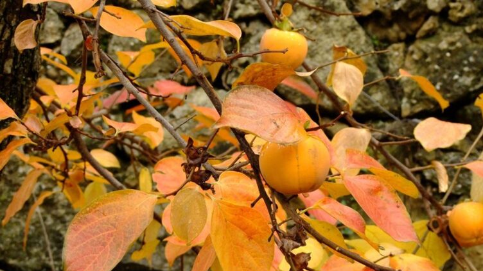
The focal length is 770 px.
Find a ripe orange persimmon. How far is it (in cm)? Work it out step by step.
Location: (295, 165)
Endpoints: (261, 169), (329, 161)
Apparent span = √((329 − 261)² + (169 − 161)²) = 68 px
Physical span ≈ 6.1 cm
Depth = focal length × physical span ÷ apparent span = 770 × 6.1 ÷ 68 = 69.1 cm
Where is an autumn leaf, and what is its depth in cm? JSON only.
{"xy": [105, 235], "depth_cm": 69.3}
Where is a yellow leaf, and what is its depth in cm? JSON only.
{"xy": [242, 247], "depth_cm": 70.1}
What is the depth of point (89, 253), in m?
0.69
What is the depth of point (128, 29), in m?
0.97
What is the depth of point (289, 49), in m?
0.98
